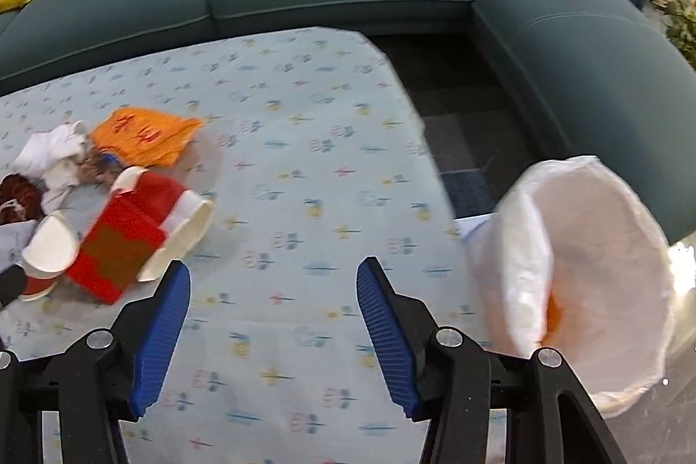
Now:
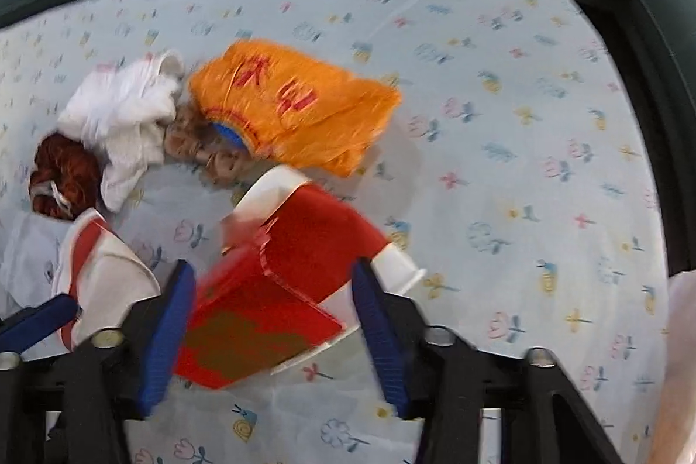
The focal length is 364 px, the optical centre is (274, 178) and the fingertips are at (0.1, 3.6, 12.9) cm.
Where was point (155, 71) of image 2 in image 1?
[71, 131]
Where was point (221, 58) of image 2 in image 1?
[108, 119]
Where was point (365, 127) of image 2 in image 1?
[179, 138]
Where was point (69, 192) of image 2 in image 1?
[24, 205]
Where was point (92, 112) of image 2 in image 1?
[35, 156]
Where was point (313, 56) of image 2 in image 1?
[162, 111]
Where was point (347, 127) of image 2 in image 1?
[171, 141]
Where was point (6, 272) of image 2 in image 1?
out of view
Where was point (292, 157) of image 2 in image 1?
[141, 162]
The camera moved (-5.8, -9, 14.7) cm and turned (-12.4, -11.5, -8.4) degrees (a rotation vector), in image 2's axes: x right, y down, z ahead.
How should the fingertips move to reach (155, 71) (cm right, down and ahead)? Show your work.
Same point in image 1: (71, 131)
Lens distortion: too large to triangulate
Estimated depth ≈ 24.4 cm
Right of the camera ≈ -8.5 cm
Down from the camera ≈ -7.7 cm
Offset = (right, down, depth) - fingertips = (-8.5, -7.7, 24.4) - (0.1, 3.6, 12.9) = (-8.6, -11.3, 11.5) cm
Between the fingers? no
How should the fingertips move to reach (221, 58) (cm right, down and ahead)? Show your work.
Same point in image 1: (108, 119)
Lens distortion: too large to triangulate
Estimated depth ≈ 23.5 cm
Right of the camera ≈ -3.6 cm
Down from the camera ≈ -8.1 cm
Offset = (right, down, depth) - fingertips = (-3.6, -8.1, 23.5) - (0.1, 3.6, 12.9) = (-3.7, -11.7, 10.6) cm
Between the fingers? no
